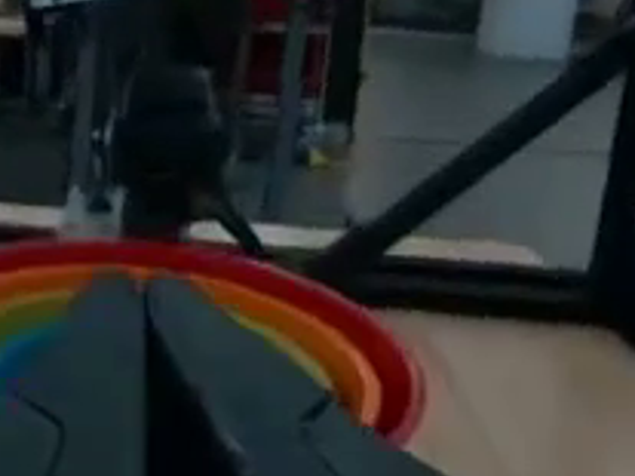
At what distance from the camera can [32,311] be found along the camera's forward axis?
1.697ft

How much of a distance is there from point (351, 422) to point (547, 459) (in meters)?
0.601

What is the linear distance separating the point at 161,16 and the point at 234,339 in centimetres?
44.5

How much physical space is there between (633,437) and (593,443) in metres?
0.033

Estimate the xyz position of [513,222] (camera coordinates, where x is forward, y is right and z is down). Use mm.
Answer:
(3874, 676, -63)

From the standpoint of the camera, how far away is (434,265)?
2.950 ft

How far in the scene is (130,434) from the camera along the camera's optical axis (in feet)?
0.231

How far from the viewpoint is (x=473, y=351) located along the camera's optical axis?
786mm

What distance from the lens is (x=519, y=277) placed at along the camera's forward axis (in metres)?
0.910

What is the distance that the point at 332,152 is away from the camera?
4.640 metres

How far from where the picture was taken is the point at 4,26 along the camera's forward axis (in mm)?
2855

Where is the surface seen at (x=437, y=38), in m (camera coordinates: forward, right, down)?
(5.662, 0.620, -1.093)

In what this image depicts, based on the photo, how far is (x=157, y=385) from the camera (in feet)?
0.284

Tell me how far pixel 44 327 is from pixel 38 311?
0.011 m

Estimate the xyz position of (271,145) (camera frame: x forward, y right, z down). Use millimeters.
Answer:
(4402, -215, -401)

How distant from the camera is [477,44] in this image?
568.1 centimetres
